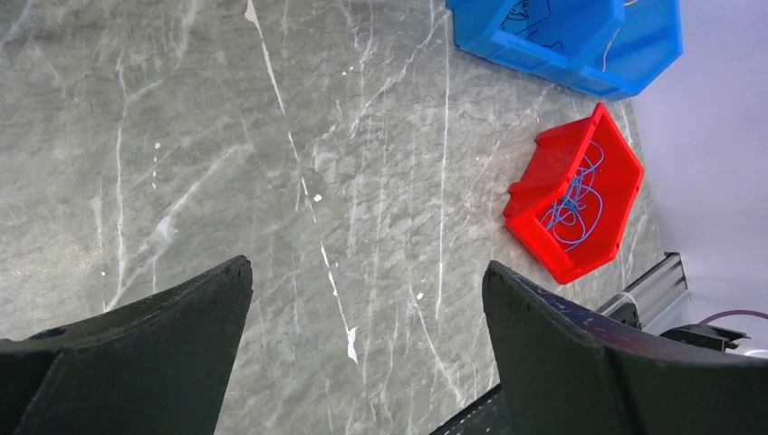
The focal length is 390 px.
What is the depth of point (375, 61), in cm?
38.5
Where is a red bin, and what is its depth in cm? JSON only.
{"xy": [582, 142], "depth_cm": 42.4}
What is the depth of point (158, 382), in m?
0.09
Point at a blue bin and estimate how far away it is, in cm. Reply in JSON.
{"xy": [599, 45], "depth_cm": 44.1}
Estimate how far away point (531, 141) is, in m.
0.50
